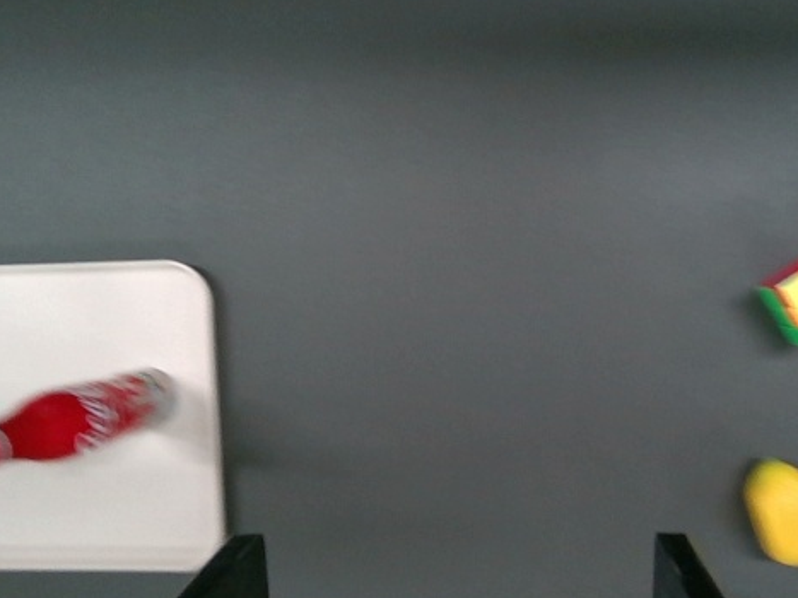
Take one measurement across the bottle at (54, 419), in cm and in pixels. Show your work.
True size ≈ 4.4 cm
Endpoints: (47, 394), (66, 457)
Size in pixels = √((66 - 47)² + (457 - 394)²) = 66 px
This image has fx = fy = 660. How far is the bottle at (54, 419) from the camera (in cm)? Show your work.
Distance = focal length · true size / size in pixels = 660 · 4.4 / 66 = 44.0 cm
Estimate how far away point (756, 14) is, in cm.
50.6
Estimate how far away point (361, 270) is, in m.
0.534
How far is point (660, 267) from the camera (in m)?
0.519
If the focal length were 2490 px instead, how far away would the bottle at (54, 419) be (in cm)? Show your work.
Distance = focal length · true size / size in pixels = 2490 · 4.4 / 66 = 166.0 cm
